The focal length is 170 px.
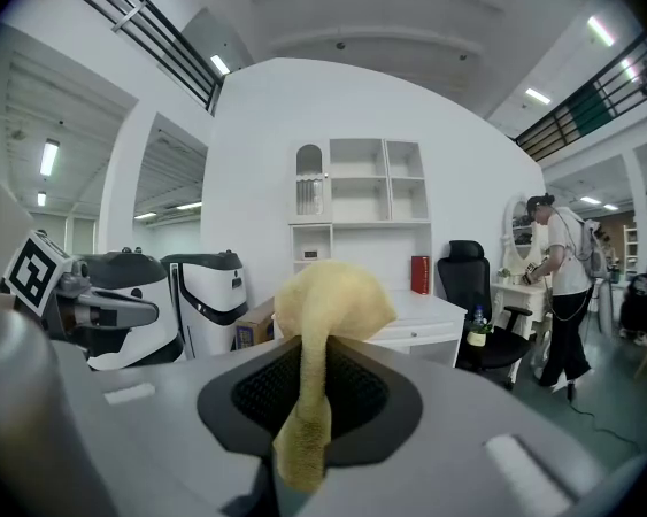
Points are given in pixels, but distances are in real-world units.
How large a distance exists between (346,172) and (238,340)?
1435mm

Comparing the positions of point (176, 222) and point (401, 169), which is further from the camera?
point (176, 222)

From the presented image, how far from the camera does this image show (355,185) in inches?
48.89

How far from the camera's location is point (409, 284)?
1323 mm

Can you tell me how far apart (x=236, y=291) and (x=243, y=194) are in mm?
921

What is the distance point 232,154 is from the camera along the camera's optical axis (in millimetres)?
1526

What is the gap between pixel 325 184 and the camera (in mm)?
1108

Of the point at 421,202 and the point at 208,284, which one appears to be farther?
the point at 421,202

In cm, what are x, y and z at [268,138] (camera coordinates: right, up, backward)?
(-53.8, 117.4, -144.8)

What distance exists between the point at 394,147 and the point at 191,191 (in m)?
3.568

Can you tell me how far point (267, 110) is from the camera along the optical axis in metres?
1.438

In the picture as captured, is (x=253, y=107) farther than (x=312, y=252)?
Yes

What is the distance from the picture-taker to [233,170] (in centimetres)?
152.8

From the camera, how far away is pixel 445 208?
1249mm

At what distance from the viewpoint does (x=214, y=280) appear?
1.030m

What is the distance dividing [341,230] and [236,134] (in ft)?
5.123

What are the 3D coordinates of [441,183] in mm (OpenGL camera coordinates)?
(1008, 634, -1242)

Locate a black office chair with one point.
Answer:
(484, 308)
